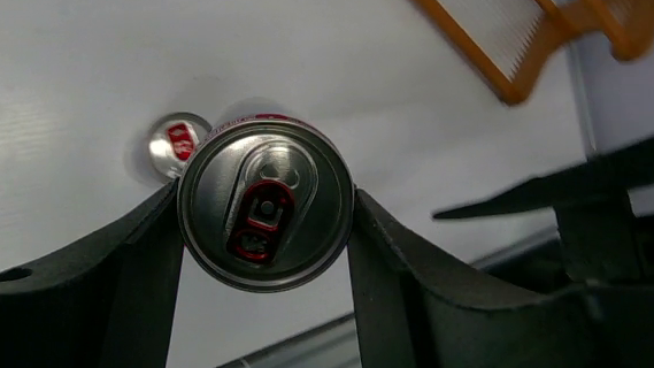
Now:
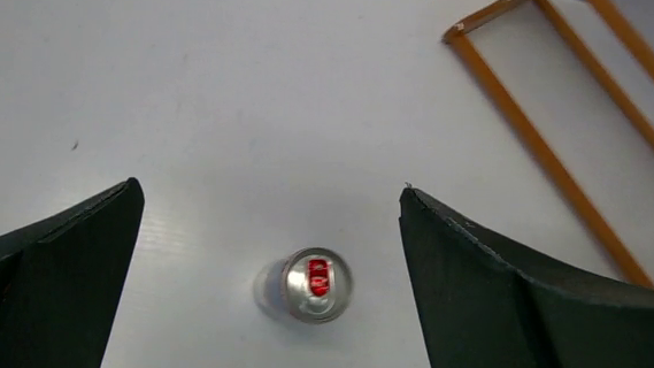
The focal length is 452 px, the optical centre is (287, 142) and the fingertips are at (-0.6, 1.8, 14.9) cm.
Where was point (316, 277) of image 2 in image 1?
[179, 143]
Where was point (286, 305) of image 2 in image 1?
[155, 174]
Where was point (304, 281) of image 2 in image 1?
[167, 148]
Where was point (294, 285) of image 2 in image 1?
[159, 155]
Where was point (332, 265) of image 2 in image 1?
[192, 126]
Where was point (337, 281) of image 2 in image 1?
[200, 139]
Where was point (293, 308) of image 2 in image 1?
[162, 176]
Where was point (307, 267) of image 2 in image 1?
[167, 135]
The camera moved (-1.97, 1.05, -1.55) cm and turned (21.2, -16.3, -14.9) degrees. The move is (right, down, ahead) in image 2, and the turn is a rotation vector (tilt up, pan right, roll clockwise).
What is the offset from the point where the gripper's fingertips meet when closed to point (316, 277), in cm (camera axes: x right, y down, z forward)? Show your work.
Same point in image 1: (179, 143)
Lens distortion: small
With the camera's turn undone = (179, 143) rotated by (-21.2, 16.3, 14.9) degrees = (288, 302)
Shift in x = 288 − 316 = -28 px
Pixels from centre = 288 − 287 = 1 px
Depth = (focal length × move right − pixels from centre × move ahead) / shift = (452 × (-1.97) − 1 × (-1.55)) / (-28) = (-890.44 − (-1.55)) / (-28) = -888.89 / (-28) = 31.7 cm
Right of the camera = (x − centre x) × depth / focal length = (316 − 287) × 31.7 / 452 = 2.0 cm
Down from the camera = (y − centre y) × depth / focal length = (277 − 142) × 31.7 / 452 = 9.5 cm
From the fingertips = (right, down, depth) − fingertips = (2.0, 9.5, 31.7) − (-0.6, 1.8, 14.9) = (2.6, 7.7, 16.8) cm
Between the fingers? no
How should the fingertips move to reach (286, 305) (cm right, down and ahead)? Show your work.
Same point in image 1: (155, 174)
Lens distortion: small
With the camera's turn undone = (155, 174) rotated by (-21.2, 16.3, 14.9) degrees = (255, 327)
Shift in x = 255 − 286 = -31 px
Pixels from centre = 255 − 287 = -32 px
Depth = (focal length × move right − pixels from centre × move ahead) / shift = (452 × (-1.97) − (-32) × (-1.55)) / (-31) = (-890.44 − 49.6) / (-31) = -940.04 / (-31) = 30.3 cm
Right of the camera = (x − centre x) × depth / focal length = (286 − 287) × 30.3 / 452 = -0.1 cm
Down from the camera = (y − centre y) × depth / focal length = (305 − 142) × 30.3 / 452 = 10.9 cm
From the fingertips = (right, down, depth) − fingertips = (-0.1, 10.9, 30.3) − (-0.6, 1.8, 14.9) = (0.5, 9.1, 15.4) cm
Between the fingers? no
